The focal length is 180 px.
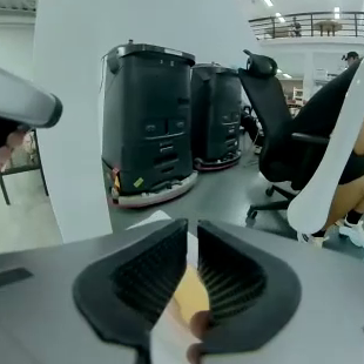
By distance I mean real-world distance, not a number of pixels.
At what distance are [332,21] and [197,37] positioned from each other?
497.1 cm

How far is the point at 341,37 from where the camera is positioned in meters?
2.586

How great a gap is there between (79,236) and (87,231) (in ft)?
0.149

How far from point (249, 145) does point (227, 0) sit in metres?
2.333

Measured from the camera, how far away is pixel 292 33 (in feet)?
11.807

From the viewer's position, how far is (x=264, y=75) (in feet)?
3.012

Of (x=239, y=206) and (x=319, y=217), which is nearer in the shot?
(x=319, y=217)

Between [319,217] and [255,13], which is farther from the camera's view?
[255,13]

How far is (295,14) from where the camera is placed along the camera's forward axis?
313.2 cm

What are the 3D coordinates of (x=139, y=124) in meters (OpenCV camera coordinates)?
(-0.253, -0.321, 0.977)

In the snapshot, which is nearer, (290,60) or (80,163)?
(80,163)

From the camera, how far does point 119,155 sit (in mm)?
1060

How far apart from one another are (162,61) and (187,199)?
951mm

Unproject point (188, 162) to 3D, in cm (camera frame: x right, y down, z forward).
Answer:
(4.8, -14.5, 134.8)

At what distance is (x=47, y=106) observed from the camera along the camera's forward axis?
9.4 centimetres

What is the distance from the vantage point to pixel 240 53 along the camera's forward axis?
2355 mm

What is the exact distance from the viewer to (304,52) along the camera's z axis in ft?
11.532

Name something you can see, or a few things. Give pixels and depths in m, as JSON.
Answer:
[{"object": "bar", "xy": [187, 295], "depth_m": 0.239}]
